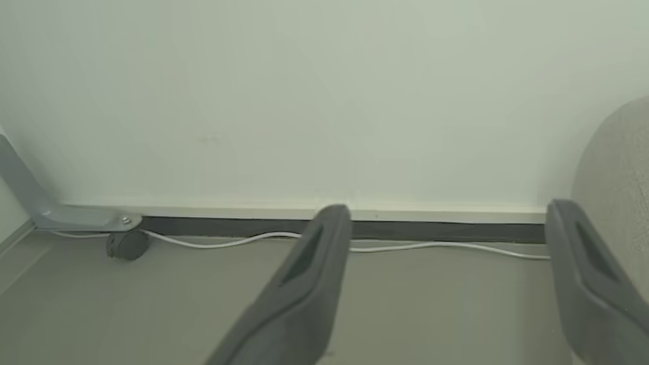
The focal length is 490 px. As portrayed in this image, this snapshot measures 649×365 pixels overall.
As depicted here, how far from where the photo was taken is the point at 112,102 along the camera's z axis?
35.05 inches

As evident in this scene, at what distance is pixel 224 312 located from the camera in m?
0.835

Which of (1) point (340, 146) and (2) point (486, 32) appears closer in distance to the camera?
(2) point (486, 32)

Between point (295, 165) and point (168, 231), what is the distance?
1.078 ft

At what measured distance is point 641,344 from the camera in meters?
0.063

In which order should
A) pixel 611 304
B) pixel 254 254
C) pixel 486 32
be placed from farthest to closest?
pixel 254 254
pixel 486 32
pixel 611 304

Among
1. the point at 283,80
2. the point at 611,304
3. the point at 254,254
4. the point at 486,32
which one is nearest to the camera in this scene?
the point at 611,304

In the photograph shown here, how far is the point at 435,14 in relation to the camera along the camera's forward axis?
61.6cm

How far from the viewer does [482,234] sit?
79.9 centimetres

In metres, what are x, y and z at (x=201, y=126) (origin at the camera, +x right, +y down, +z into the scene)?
(-0.194, -0.092, 0.863)

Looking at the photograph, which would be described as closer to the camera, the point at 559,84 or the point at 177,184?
the point at 559,84

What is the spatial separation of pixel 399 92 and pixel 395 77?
2.4 cm

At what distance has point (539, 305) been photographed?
67.5 cm

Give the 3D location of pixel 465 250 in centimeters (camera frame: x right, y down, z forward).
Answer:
(23.7, 11.7, 80.7)

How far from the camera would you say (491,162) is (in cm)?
72.0

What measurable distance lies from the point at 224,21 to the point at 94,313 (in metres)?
0.530

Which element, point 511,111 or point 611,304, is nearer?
point 611,304

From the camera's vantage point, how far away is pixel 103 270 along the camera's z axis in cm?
100.4

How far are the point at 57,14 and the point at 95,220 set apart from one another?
37.4cm

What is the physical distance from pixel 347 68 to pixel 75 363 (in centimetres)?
59.9

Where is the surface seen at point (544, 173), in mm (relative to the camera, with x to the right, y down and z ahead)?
(335, -14, 702)

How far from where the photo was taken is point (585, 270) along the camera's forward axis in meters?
0.079

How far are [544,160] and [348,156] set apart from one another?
312 millimetres
